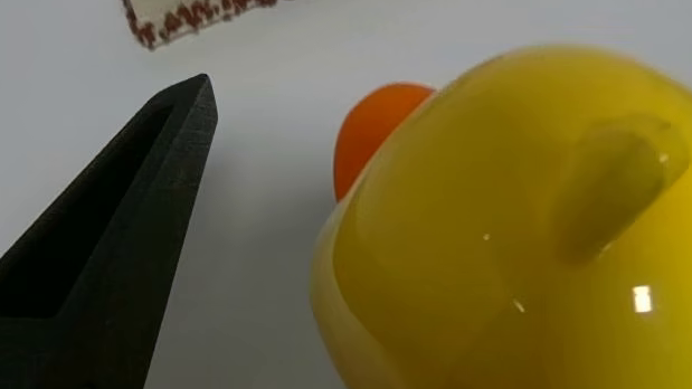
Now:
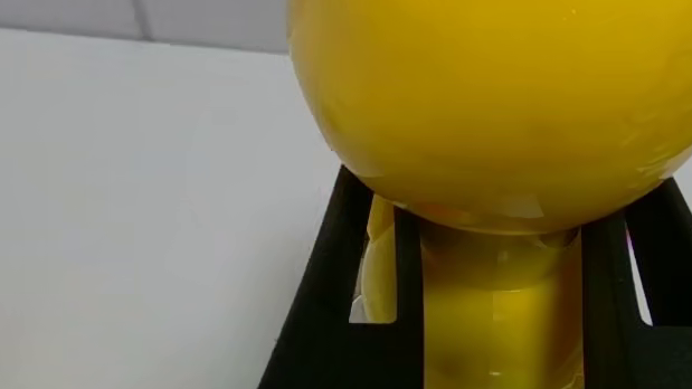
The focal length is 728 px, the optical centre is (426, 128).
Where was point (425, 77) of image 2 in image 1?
moved
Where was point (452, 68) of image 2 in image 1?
moved
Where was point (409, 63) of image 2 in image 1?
moved
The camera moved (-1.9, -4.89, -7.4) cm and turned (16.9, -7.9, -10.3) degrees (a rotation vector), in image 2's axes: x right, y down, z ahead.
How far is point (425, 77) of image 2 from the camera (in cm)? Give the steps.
Same point in image 1: it moved, so can't triangulate
Depth: about 7.3 cm
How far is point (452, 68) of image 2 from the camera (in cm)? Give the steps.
Same point in image 1: it moved, so can't triangulate
Depth: about 7.1 cm
